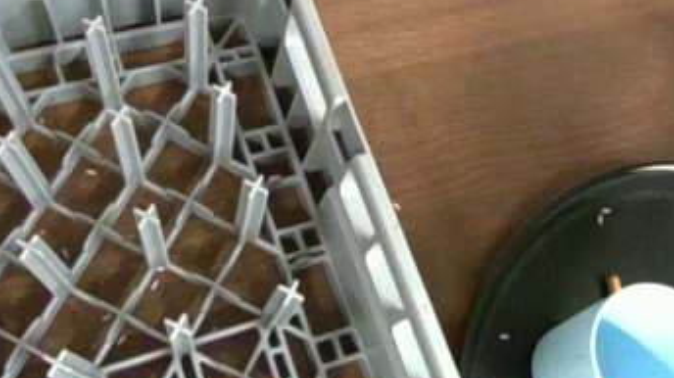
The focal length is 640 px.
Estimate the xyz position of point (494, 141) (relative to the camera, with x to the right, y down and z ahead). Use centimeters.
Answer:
(10.9, -3.2, 45.3)

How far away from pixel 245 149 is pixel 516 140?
0.632 feet

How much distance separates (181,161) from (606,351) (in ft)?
0.91

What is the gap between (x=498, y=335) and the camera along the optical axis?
0.40 meters

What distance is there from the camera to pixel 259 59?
0.42 metres

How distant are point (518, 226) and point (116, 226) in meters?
0.26

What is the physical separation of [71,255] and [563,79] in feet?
1.20

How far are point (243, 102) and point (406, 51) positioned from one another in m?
0.13

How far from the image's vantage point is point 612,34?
0.51 meters

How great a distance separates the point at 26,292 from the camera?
34.6 centimetres

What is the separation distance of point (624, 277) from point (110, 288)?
0.33m

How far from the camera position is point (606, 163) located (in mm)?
464

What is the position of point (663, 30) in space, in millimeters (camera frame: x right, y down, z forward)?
(258, -125, 523)

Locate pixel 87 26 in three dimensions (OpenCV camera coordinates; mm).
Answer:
(-127, -83, 323)

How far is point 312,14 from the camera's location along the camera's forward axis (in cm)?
33.9

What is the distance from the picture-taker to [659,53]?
51.3 centimetres

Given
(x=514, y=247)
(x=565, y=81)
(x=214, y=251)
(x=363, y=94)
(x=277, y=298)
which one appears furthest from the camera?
(x=565, y=81)

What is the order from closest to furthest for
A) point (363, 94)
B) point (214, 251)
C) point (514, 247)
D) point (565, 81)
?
point (214, 251) → point (514, 247) → point (363, 94) → point (565, 81)

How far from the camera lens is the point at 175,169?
0.39 metres

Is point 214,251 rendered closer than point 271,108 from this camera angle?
Yes

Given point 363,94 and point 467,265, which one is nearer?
point 467,265

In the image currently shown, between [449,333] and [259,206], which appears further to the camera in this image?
[449,333]

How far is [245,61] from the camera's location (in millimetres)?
417
